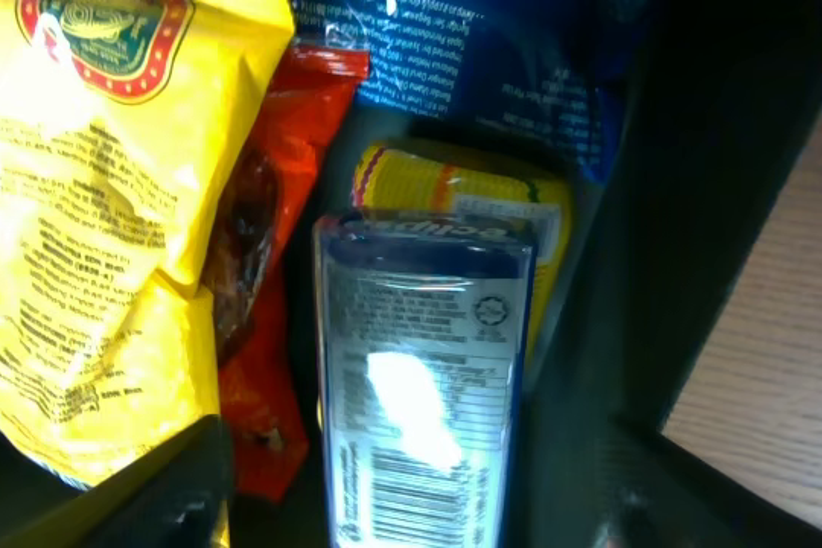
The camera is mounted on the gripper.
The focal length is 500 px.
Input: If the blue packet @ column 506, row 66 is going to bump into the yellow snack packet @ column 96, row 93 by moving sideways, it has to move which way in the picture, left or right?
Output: Left
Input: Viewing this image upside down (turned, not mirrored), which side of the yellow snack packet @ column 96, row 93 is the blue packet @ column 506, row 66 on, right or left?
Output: Left
